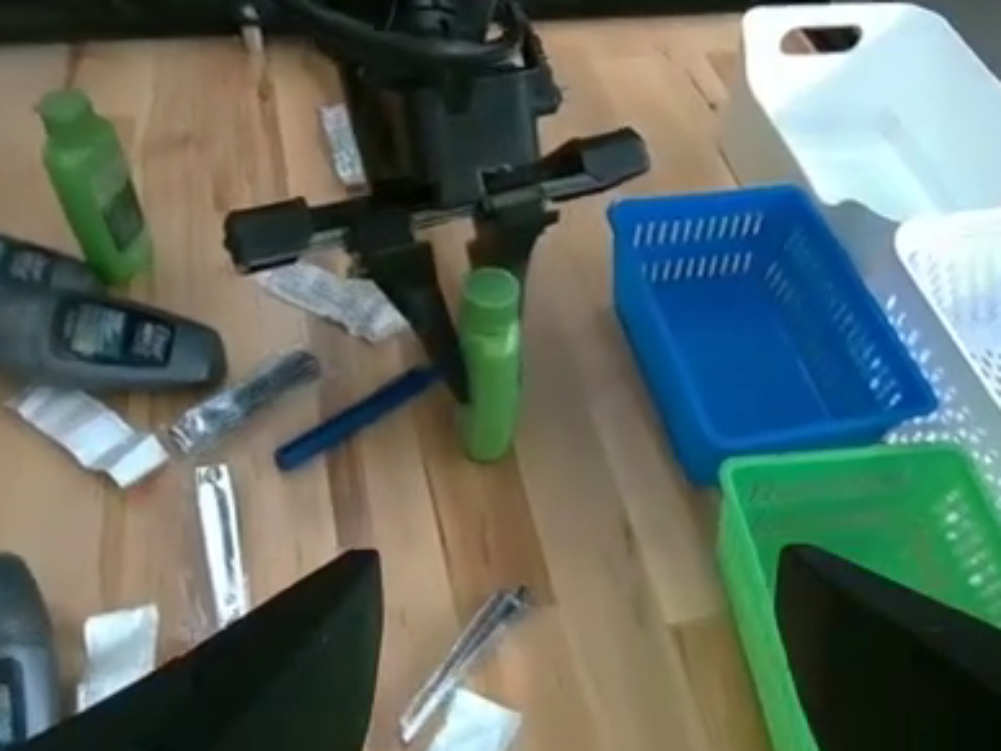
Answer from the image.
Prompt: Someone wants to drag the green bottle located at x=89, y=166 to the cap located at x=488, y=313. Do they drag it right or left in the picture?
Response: right

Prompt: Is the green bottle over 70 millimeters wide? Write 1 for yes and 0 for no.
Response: 0

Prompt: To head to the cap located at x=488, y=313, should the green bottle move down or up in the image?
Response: down

